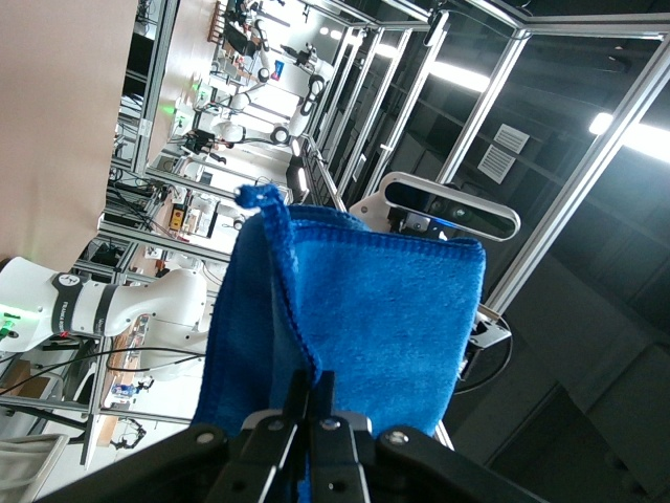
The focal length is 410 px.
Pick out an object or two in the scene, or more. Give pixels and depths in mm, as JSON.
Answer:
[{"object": "towel", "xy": [366, 315], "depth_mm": 180}]

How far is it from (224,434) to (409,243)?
108 mm

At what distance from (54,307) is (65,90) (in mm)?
463

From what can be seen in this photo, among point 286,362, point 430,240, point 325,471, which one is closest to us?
point 325,471

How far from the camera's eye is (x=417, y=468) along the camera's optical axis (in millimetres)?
99

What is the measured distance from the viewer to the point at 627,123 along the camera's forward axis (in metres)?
0.864

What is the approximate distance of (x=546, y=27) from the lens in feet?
4.205

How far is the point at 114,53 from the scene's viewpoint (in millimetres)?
1114

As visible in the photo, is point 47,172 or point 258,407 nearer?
point 258,407

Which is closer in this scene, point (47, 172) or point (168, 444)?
point (168, 444)

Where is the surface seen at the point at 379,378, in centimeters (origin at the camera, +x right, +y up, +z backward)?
(1.9, -5.6, -18.6)

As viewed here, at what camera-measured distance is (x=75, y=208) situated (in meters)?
1.143

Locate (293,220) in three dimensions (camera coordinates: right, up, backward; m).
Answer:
(-0.018, 0.015, -0.168)

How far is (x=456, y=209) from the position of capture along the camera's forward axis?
34.8cm

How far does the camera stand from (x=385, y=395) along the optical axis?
0.188m

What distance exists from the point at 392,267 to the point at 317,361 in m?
0.054

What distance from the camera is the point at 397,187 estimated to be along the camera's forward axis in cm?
35.8

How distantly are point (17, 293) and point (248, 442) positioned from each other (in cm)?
95.0
